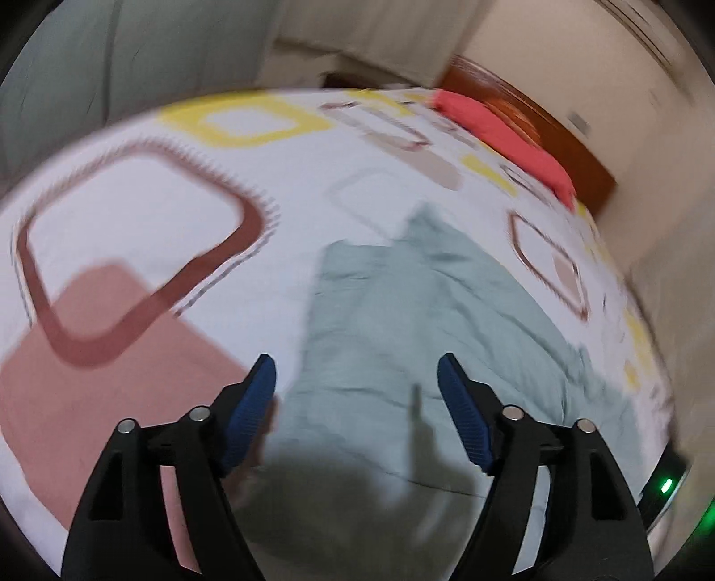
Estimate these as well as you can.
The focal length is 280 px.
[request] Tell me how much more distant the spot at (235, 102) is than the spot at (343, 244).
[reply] Roughly 149 millimeters
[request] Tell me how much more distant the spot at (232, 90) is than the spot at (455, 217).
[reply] Roughly 1265 millimeters
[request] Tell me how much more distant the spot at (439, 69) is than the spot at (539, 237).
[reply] Roughly 702 millimeters
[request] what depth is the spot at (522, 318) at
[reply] Roughly 202 millimeters
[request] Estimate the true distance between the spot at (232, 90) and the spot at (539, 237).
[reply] Roughly 2398 millimeters
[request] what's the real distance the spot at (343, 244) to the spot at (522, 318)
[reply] Roughly 163 millimeters
